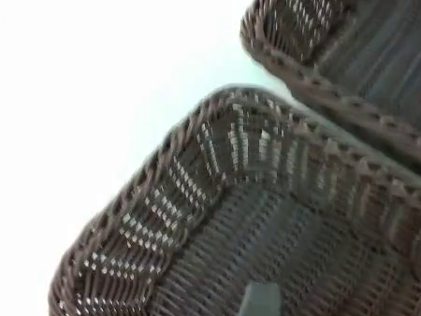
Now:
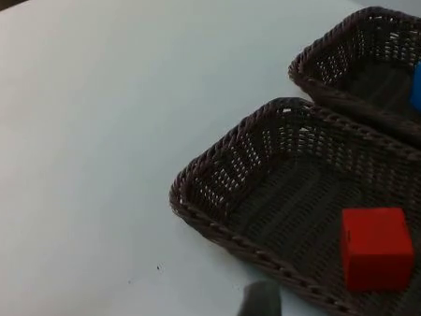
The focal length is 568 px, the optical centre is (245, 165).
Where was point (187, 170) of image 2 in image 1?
[77, 247]
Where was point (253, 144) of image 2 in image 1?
[186, 169]
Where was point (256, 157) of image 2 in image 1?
[194, 187]
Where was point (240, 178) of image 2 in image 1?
[171, 226]
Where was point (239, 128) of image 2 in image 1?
[160, 154]
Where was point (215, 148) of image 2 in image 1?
[123, 198]
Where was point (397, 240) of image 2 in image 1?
out of view
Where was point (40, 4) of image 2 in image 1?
out of view
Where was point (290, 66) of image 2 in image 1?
[243, 23]
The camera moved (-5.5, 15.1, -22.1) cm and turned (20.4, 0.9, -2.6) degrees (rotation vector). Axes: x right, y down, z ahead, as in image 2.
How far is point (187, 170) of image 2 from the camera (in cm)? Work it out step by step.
Match in image 1: (77, 247)
Lens distortion: small
Corrected for the turn = (77, 247) rotated by (-20.4, -0.9, 2.6) degrees = (36, 466)
Disparity in y = 466 - 170 = 296 px
Pixels from centre = 466 - 165 = 301 px
Depth = (focal length * move down - pixels from centre * move ahead) / disparity = (568 * 15.1 - 301 * (-22.1)) / 296 = (8576.8 - (-6652.1)) / 296 = 15228.9 / 296 = 51.4 cm
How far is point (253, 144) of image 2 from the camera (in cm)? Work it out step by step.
Match in image 1: (186, 169)
Lens distortion: small
Corrected for the turn = (186, 169) rotated by (-20.4, -0.9, 2.6) degrees = (168, 378)
Disparity in y = 378 - 144 = 234 px
Pixels from centre = 378 - 165 = 213 px
Depth = (focal length * move down - pixels from centre * move ahead) / disparity = (568 * 15.1 - 213 * (-22.1)) / 234 = (8576.8 - (-4707.3)) / 234 = 13284.1 / 234 = 56.8 cm
